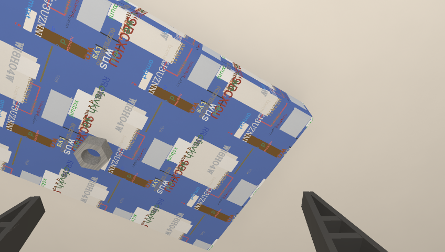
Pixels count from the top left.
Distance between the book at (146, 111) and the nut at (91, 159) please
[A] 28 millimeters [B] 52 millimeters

B

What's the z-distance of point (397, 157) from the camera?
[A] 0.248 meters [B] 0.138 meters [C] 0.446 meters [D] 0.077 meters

A

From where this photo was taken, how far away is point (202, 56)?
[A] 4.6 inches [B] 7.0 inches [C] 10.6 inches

B

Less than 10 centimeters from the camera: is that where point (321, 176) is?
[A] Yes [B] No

B

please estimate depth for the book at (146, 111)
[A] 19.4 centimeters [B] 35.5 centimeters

A

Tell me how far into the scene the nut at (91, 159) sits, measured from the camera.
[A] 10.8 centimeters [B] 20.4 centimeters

B

